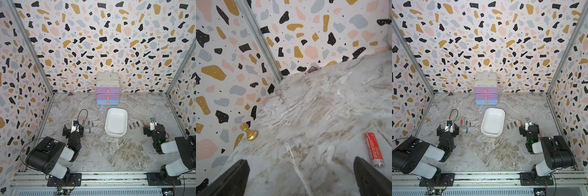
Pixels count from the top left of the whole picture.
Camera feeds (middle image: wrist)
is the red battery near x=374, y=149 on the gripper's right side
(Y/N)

Y

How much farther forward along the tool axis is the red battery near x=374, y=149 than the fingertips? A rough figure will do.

around 5cm

